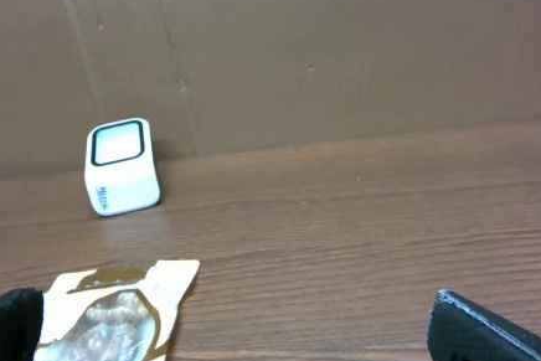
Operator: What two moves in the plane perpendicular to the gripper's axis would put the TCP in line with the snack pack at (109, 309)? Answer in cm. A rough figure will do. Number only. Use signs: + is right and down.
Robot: (-10, 18)
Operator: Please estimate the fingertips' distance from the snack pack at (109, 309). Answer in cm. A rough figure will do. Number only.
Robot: 28
